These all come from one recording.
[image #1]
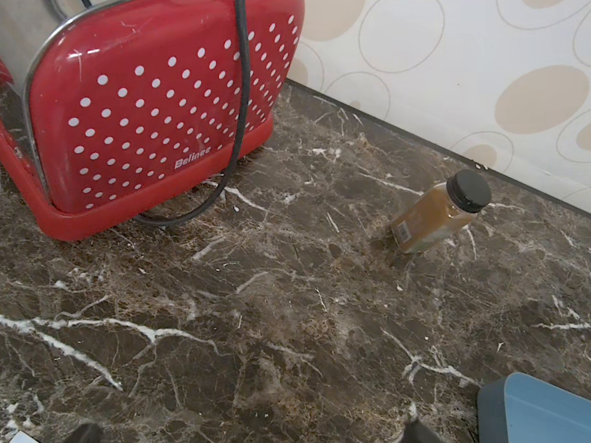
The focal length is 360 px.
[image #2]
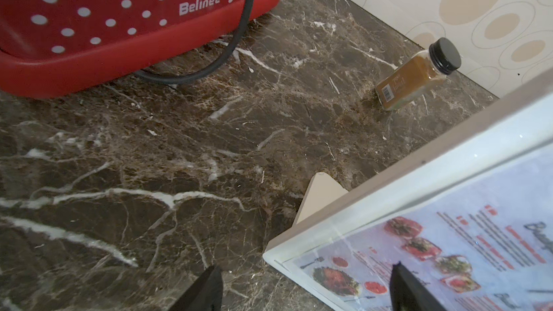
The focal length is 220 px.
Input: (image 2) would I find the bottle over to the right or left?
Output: Right.
